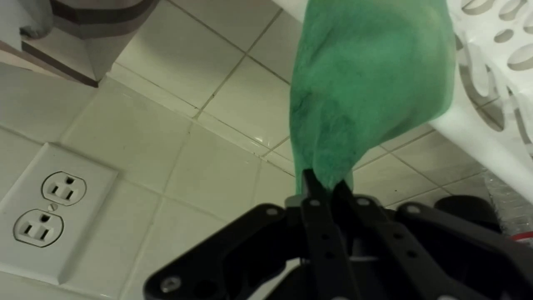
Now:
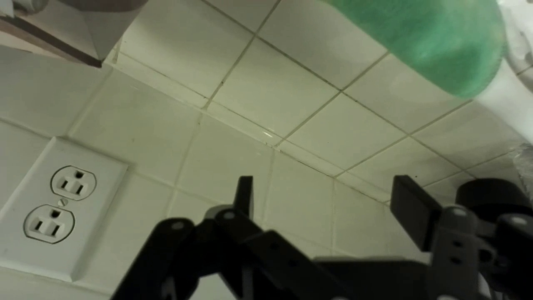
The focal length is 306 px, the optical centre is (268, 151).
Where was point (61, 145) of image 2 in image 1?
[53, 151]
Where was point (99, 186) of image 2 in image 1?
[89, 191]
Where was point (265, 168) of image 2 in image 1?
[252, 177]
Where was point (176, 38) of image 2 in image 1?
[170, 52]
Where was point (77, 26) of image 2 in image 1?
[77, 51]
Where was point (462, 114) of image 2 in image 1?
[438, 136]
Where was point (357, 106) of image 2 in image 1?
hidden
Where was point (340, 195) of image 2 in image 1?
hidden
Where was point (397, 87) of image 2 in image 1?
hidden
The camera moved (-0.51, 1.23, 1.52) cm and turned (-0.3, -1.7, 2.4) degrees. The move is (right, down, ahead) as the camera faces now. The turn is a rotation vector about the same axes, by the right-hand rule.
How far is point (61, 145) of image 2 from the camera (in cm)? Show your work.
In image 1: (53, 151)
Lens distortion: small
Without the rotation = (53, 151) rotated by (0.3, 1.7, -2.4) degrees = (66, 158)
Shift in y = 158 − 145 = 13 px
Pixels from centre = 158 − 151 = 7 px
Depth = (focal length × move down − pixels from centre × move ahead) ÷ shift = (306 × 1.23 − 7 × 1.52) ÷ 13 = (376.38 − 10.64) ÷ 13 = 365.74 ÷ 13 = 28.1 cm
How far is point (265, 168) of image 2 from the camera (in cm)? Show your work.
In image 1: (252, 177)
Lens distortion: small
Without the rotation = (252, 177) rotated by (0.3, 1.7, -2.4) degrees = (262, 176)
Shift in y = 176 − 168 = 8 px, too small to triangulate
Estimated depth ≈ 40.1 cm
